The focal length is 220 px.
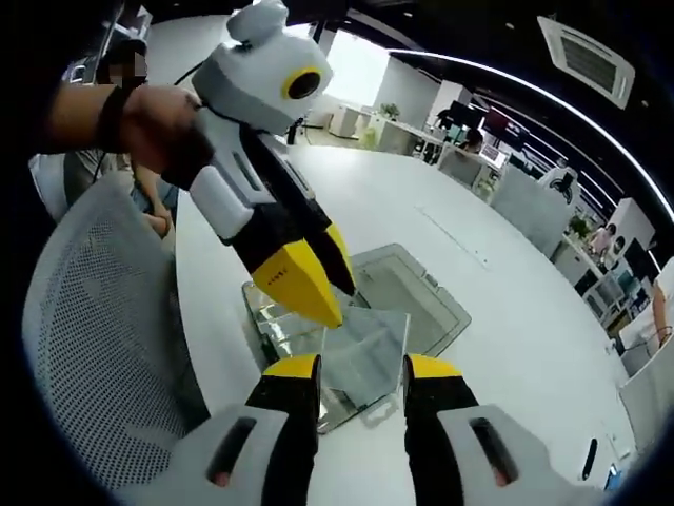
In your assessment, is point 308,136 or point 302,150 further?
point 308,136

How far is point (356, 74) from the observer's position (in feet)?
11.986

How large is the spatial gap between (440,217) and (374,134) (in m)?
3.784

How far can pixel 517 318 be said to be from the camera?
1.185 ft

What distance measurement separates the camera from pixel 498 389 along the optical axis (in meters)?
0.229

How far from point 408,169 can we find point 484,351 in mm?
831

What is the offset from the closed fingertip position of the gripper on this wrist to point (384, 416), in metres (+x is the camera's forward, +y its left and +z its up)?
(0.057, -0.020, -0.112)

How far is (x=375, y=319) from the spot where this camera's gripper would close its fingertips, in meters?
0.017

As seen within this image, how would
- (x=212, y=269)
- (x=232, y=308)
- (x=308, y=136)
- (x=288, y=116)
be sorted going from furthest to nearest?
1. (x=308, y=136)
2. (x=212, y=269)
3. (x=232, y=308)
4. (x=288, y=116)

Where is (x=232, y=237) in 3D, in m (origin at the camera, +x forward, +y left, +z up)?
(0.079, 0.049, 0.007)

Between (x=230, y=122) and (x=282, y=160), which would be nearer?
(x=230, y=122)

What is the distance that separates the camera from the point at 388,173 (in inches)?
30.38

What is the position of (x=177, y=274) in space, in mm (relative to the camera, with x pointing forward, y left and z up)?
(229, 239, -25)

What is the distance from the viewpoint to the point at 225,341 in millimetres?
197

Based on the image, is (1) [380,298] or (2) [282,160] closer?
(2) [282,160]

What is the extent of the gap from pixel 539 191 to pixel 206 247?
1.356 metres

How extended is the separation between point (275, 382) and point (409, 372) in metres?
0.059

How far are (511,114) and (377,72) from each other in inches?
144.12

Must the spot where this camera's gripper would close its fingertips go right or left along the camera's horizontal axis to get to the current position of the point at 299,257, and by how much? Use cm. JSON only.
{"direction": "left", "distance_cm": 3.4}

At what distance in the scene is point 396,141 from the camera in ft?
12.502

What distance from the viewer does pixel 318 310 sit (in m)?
0.097

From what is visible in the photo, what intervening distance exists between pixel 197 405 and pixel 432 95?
7071mm

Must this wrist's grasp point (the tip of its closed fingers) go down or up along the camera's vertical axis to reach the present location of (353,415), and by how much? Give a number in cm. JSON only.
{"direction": "down", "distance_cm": 7.5}

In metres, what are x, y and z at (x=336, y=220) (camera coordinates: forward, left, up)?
(0.429, 0.035, 0.068)

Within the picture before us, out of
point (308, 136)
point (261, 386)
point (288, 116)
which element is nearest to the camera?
point (261, 386)

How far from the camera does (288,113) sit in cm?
11.4

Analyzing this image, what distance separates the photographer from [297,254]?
3.54 inches
